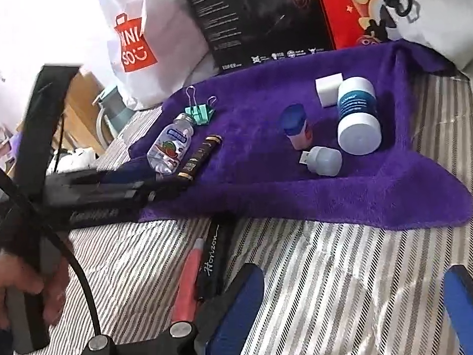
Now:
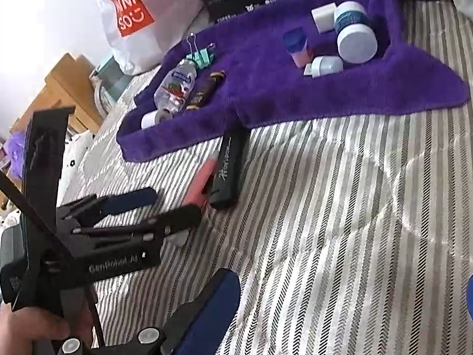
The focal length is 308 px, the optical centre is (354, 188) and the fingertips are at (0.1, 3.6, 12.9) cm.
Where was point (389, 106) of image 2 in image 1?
[385, 221]
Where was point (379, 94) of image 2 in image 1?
[376, 209]
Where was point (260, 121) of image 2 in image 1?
[250, 213]
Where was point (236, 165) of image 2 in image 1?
[222, 258]
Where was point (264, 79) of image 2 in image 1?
[260, 156]
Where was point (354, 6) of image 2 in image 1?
[362, 84]
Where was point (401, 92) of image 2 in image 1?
[400, 209]
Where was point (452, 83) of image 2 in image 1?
[457, 198]
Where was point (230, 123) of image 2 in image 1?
[219, 211]
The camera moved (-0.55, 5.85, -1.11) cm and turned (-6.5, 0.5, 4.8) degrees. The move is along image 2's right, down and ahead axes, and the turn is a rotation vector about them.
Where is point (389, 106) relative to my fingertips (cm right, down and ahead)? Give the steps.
Same point in image 1: (385, 221)
Lens distortion: small
Corrected for the turn = (385, 221) rotated by (6.5, -0.5, -4.8) degrees = (383, 183)
Shift in y = 183 - 106 = 77 px
Pixels from centre = 183 - 188 = -5 px
Depth = (focal length * move down - pixels from centre * move ahead) / shift = (308 * 5.85 - (-5) * (-1.11)) / 77 = (1801.8 - 5.55) / 77 = 1796.25 / 77 = 23.3 cm
Right of the camera: about 2.7 cm
Down from the camera: about -6.4 cm
From the fingertips = (right, down, depth) - fingertips = (2.7, -6.4, 23.3) - (0.1, 3.6, 12.9) = (2.6, -10.0, 10.4) cm
Between the fingers? no
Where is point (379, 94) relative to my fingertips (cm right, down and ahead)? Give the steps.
Same point in image 1: (376, 209)
Lens distortion: small
Corrected for the turn = (376, 209) rotated by (6.5, -0.5, -4.8) degrees = (373, 172)
Shift in y = 172 - 94 = 78 px
Pixels from centre = 172 - 188 = -16 px
Depth = (focal length * move down - pixels from centre * move ahead) / shift = (308 * 5.85 - (-16) * (-1.11)) / 78 = (1801.8 - 17.76) / 78 = 1784.04 / 78 = 22.9 cm
Right of the camera: about 1.9 cm
Down from the camera: about -7.2 cm
From the fingertips = (right, down, depth) - fingertips = (1.9, -7.2, 22.9) - (0.1, 3.6, 12.9) = (1.8, -10.8, 10.0) cm
Between the fingers? no
